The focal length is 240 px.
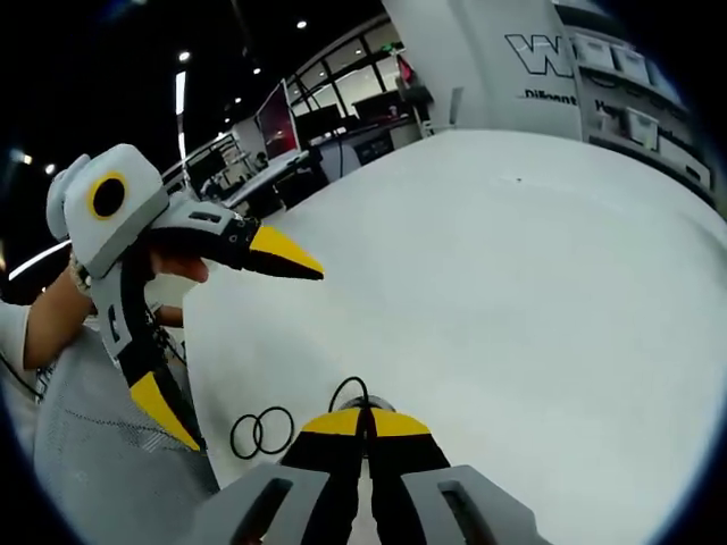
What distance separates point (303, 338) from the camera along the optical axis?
23.3 cm

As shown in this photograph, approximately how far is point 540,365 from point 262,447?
0.740 ft

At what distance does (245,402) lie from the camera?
0.634ft

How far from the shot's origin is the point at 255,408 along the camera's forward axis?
0.186 m

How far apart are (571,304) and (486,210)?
19.1 centimetres

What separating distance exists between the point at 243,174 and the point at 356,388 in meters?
4.817

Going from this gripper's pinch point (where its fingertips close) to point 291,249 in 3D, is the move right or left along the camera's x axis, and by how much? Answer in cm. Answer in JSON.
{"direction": "left", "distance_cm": 4.9}

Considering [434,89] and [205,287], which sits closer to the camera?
[205,287]

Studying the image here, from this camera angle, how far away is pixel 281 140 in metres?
0.606

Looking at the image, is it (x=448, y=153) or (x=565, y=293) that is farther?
(x=448, y=153)

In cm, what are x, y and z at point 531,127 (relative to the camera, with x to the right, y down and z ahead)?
(116.0, -113.8, 110.0)

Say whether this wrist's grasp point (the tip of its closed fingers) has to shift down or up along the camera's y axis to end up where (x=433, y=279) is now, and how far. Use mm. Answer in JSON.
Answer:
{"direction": "up", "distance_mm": 71}

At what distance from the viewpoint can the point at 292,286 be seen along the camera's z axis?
1.014 feet

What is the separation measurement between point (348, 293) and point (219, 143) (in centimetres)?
586.6

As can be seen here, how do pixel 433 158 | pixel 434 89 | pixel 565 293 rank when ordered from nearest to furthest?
pixel 565 293, pixel 433 158, pixel 434 89

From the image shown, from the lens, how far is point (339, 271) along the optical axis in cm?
29.6

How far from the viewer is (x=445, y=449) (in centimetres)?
12.1

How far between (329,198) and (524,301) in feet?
1.594

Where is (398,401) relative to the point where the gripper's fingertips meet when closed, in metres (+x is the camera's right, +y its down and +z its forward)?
(0.019, 0.018, 0.032)

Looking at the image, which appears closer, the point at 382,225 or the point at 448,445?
the point at 448,445

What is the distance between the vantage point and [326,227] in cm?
41.4

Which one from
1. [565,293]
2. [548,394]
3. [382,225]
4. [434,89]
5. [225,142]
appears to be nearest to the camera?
[548,394]

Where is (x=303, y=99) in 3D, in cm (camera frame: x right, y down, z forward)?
(-117.1, -356.0, 334.9)

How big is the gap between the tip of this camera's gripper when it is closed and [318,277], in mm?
79

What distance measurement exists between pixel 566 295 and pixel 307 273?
21.8cm

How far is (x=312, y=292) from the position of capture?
28.4cm

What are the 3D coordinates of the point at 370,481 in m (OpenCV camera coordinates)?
(0.003, 0.124, 0.118)
